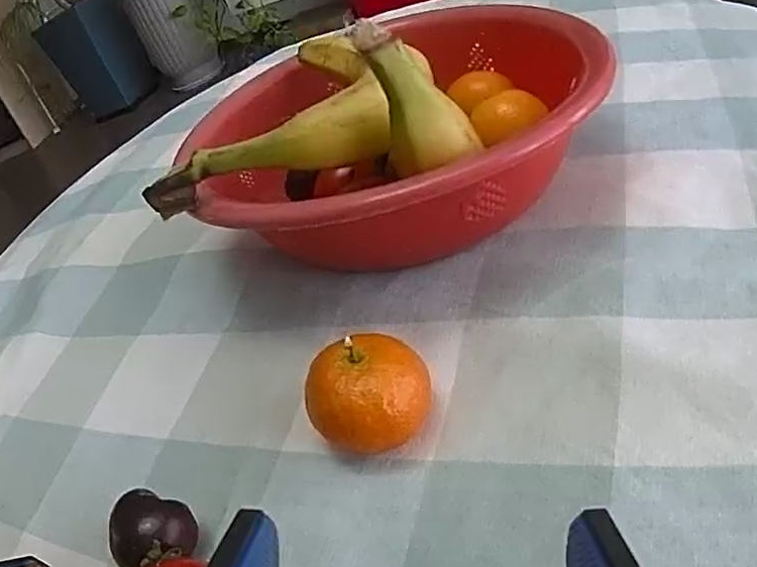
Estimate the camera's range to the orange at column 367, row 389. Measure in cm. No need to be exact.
17 cm
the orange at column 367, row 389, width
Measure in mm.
37 mm
